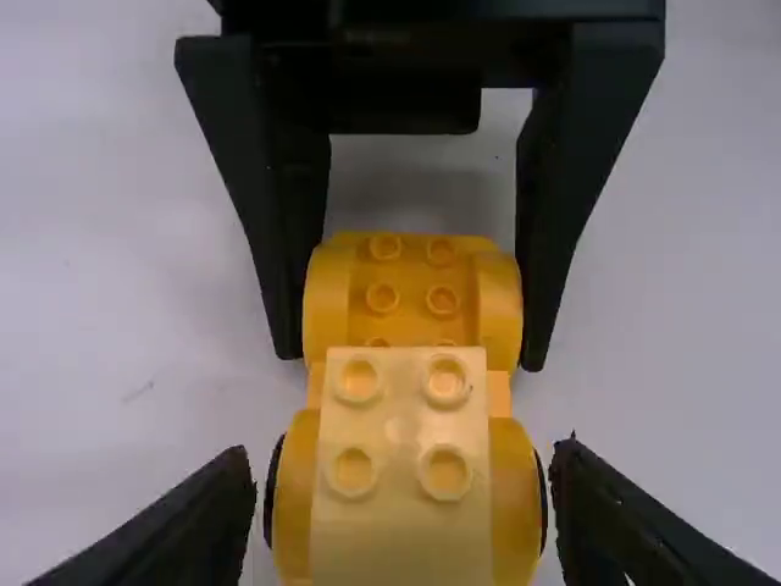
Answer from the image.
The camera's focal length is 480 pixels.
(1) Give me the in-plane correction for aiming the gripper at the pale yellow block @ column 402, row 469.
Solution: Left: 0mm, then up: 3mm
